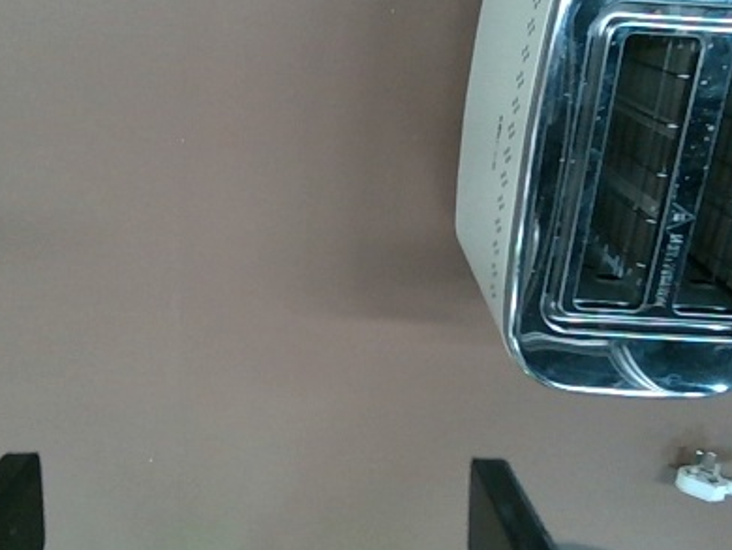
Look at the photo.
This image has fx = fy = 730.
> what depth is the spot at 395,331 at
58.8 cm
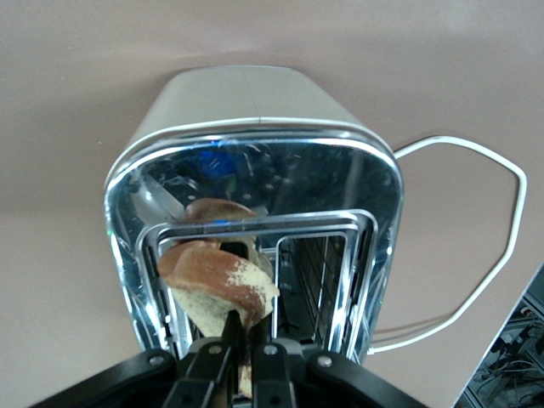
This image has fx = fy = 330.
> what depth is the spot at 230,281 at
13.7 cm
